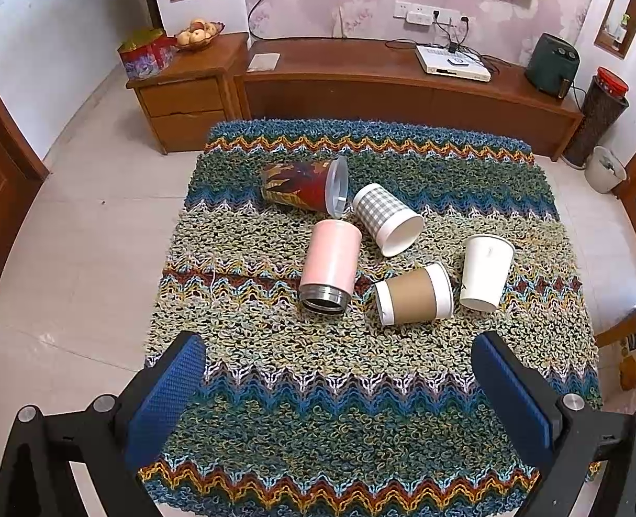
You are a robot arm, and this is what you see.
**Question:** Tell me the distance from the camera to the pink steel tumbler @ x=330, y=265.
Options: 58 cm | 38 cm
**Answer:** 38 cm

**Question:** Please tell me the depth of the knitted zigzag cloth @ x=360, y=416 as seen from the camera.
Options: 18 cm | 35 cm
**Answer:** 35 cm

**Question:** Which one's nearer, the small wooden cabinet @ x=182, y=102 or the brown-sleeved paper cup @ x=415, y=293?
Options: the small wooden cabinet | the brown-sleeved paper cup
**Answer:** the brown-sleeved paper cup

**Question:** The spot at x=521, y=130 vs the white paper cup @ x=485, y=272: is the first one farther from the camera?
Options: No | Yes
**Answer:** Yes

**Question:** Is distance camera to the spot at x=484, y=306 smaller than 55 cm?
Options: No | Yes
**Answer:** Yes

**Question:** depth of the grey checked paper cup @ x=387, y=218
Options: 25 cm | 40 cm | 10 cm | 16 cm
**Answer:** 40 cm

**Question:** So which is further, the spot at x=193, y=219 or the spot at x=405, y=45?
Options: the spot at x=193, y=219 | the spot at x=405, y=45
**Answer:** the spot at x=405, y=45

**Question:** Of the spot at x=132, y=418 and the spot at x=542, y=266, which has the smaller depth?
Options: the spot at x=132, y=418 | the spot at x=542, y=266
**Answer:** the spot at x=132, y=418

